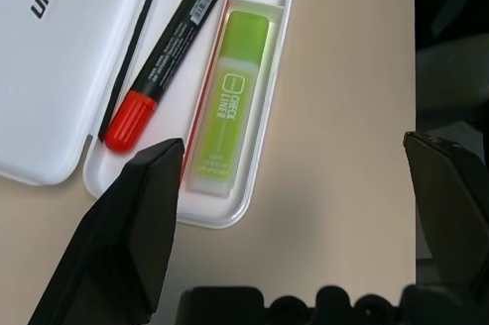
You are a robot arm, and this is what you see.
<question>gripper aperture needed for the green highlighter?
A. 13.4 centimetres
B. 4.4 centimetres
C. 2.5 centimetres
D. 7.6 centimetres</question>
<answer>C. 2.5 centimetres</answer>
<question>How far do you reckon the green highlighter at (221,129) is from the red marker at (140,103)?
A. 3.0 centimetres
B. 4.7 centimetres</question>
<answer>B. 4.7 centimetres</answer>
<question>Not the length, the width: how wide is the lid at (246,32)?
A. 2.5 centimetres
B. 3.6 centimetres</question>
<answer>A. 2.5 centimetres</answer>
